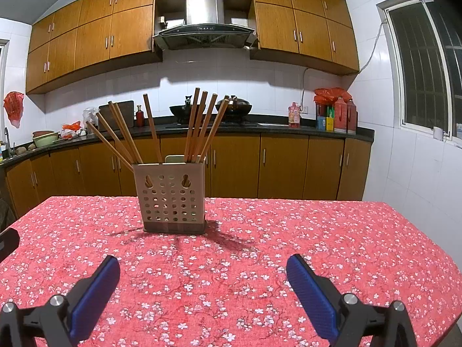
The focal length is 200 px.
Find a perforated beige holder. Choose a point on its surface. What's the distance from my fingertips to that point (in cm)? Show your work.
Where the fingertips would meet: at (205, 257), depth ≈ 12.9 cm
Perforated beige holder: at (170, 190), depth ≈ 36.6 cm
Ahead = object depth − fingertip depth = 36.6 − 12.9 = 23.7 cm
Right of the fingertips ≈ -6.1 cm
Down from the fingertips ≈ -5.6 cm
Straight-line distance = √(ahead² + right² + down²) = √(23.7² + (-6.1)² + (-5.6)²) = 25.1 cm
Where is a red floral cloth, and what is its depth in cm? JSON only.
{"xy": [203, 326], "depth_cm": 20.9}
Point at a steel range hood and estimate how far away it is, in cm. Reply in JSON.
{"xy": [205, 28], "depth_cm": 119.4}
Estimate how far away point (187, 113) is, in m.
1.547
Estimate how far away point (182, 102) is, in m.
1.847
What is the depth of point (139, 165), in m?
0.346
